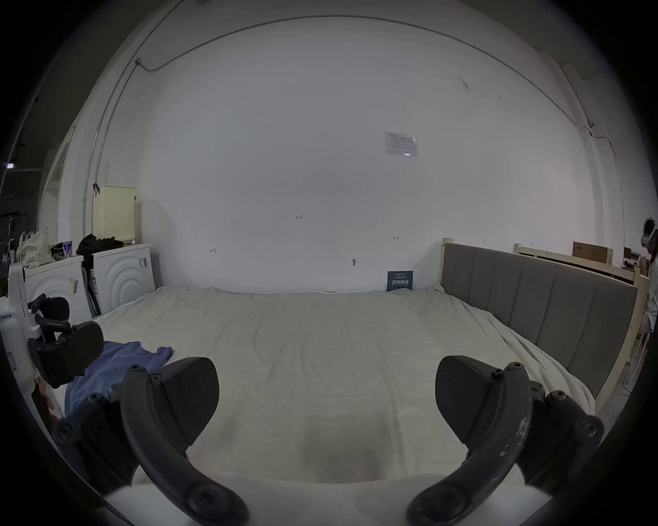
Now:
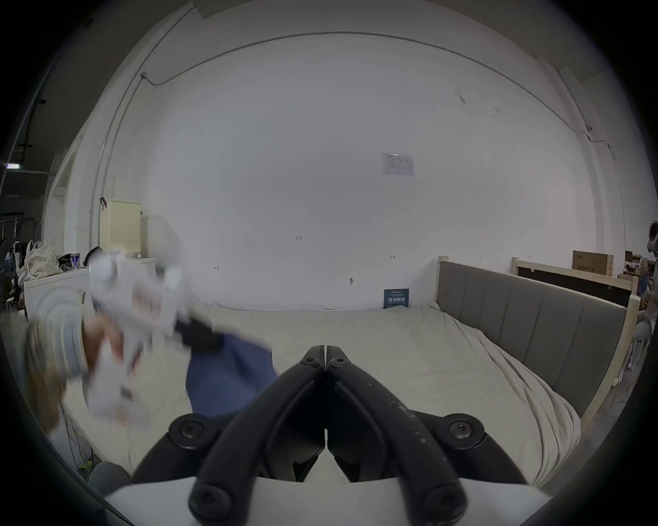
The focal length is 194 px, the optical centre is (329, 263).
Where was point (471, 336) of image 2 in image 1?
[481, 317]
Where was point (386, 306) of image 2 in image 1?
[389, 289]
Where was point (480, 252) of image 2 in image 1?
[483, 236]
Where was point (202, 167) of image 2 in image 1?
[198, 148]
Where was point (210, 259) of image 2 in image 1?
[207, 242]
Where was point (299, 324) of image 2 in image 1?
[300, 306]
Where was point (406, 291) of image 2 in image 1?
[410, 273]
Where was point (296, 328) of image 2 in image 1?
[298, 311]
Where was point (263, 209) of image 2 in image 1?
[262, 189]
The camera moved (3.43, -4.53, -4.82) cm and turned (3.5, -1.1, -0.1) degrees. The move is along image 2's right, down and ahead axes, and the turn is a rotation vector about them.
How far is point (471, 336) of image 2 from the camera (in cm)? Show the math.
Match in image 1: (481, 317)
Lens distortion: too large to triangulate
Depth by eye ~ 63.5 cm
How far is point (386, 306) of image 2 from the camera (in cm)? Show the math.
Match in image 1: (389, 289)
Lens distortion: small
Corrected for the turn = (389, 289) rotated by (-3.5, 1.1, 0.1) degrees = (394, 301)
Disparity in x = 394 - 386 = 8 px, too small to triangulate
Depth by eye ~ 126.1 cm
